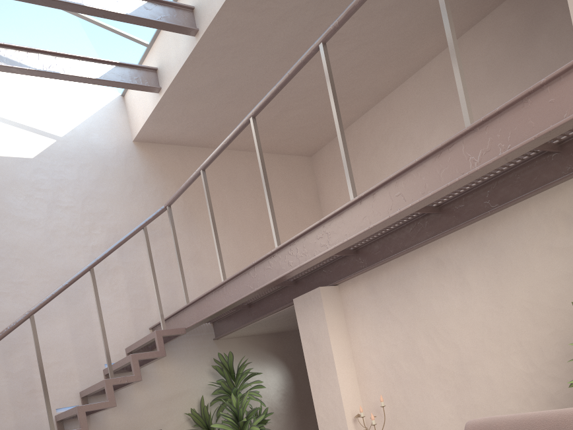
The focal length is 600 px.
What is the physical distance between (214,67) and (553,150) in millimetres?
3545

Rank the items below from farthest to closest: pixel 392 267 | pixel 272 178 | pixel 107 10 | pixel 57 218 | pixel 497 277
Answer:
pixel 272 178 > pixel 57 218 > pixel 107 10 > pixel 392 267 > pixel 497 277

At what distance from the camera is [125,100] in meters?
7.09

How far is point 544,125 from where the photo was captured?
99.3 inches

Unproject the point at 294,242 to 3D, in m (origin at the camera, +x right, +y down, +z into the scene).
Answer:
(0.05, 0.18, 4.03)

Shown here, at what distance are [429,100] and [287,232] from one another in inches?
89.1

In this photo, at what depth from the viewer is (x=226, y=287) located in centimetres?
484

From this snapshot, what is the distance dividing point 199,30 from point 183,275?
2013 mm

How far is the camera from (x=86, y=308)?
601cm

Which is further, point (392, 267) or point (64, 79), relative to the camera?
point (64, 79)

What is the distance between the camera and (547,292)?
3209 millimetres

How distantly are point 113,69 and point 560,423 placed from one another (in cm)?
515

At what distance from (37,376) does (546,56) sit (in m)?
5.29

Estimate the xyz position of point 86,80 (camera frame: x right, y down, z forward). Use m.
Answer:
(-1.75, -1.13, 5.91)

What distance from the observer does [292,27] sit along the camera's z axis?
561 centimetres

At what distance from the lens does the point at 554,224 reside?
3.21 m

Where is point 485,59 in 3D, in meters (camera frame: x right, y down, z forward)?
(1.83, -1.38, 5.94)

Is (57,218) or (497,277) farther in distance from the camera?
(57,218)

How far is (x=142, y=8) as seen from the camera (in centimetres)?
536

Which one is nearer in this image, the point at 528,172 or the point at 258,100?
the point at 528,172

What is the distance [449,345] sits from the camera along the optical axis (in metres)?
3.77

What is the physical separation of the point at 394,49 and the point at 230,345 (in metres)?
3.41

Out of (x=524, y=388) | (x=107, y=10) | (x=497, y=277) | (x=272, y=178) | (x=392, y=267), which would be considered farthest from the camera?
(x=272, y=178)
